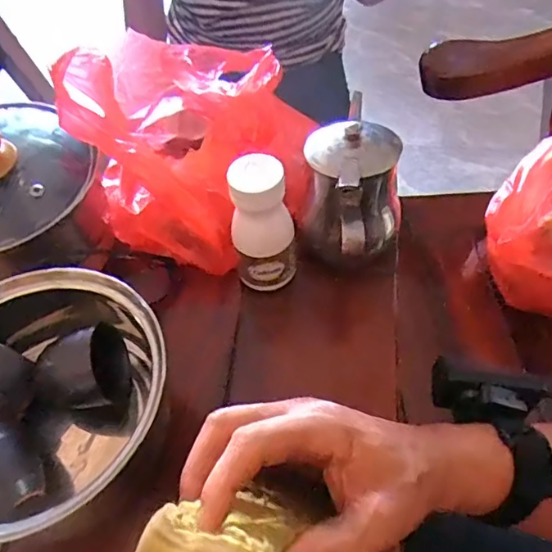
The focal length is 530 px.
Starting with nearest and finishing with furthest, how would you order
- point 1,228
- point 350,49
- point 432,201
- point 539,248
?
point 1,228 → point 539,248 → point 432,201 → point 350,49

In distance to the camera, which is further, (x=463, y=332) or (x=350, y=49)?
(x=350, y=49)

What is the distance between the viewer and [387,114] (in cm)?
144.6

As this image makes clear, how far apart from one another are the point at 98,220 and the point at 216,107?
0.448 feet

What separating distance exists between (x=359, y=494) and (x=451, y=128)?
1.28 m

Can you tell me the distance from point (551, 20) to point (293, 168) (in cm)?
158.4

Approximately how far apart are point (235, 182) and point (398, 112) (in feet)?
3.93

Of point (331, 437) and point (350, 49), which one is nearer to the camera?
point (331, 437)

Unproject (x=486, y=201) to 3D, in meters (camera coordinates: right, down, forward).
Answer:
(0.330, -0.117, 0.832)

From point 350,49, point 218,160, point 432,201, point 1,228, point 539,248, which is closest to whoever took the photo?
point 1,228

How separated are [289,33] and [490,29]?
1033 millimetres

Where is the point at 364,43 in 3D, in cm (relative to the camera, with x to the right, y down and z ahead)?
(26.4, -69.1, 158.3)

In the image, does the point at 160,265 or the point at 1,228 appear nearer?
the point at 1,228

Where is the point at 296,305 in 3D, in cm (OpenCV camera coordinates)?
(1.8, 2.6, 48.1)

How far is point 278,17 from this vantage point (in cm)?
93.7

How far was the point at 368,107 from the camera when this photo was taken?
57.39 inches

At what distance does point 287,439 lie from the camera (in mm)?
265

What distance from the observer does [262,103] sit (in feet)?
1.50

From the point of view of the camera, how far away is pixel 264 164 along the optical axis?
376 mm

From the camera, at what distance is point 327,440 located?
0.27 meters

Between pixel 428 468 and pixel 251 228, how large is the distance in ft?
0.66

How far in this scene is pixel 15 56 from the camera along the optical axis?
117.0 centimetres

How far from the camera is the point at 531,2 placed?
5.182 feet
